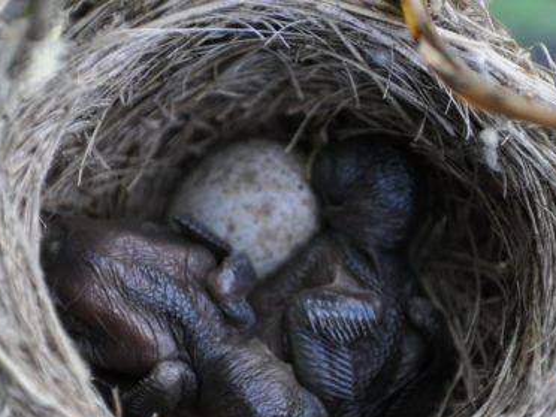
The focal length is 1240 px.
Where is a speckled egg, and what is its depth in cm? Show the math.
Pixel: (251, 201)
Edges: (193, 171), (314, 232)
Span in pixels = sqrt((314 - 193)^2 + (232 - 171)^2) = 136 px
True span: about 1.5 cm
Depth = focal length * true span / span in pixels = 1240 * 1.5 / 136 = 13.7 cm
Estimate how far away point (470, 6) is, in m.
0.123
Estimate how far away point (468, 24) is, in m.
0.120
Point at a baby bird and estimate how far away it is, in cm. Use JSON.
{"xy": [350, 290], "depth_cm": 13.7}
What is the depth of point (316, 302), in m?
0.135
